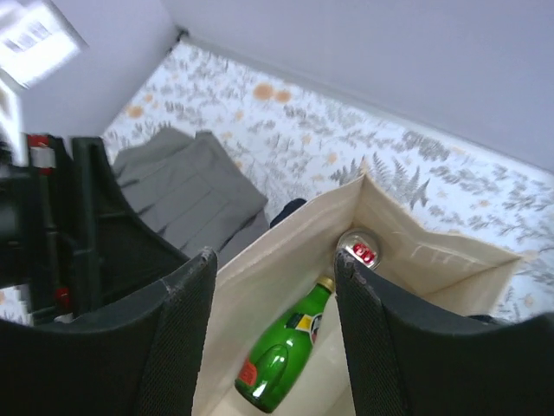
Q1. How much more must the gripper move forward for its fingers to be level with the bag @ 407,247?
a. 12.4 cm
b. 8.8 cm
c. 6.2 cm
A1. b

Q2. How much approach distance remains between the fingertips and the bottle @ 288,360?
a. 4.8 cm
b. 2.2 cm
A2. a

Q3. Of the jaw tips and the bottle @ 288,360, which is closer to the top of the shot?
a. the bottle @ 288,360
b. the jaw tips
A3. b

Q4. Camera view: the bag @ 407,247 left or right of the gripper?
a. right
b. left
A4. a

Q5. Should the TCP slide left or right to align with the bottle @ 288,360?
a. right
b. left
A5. a

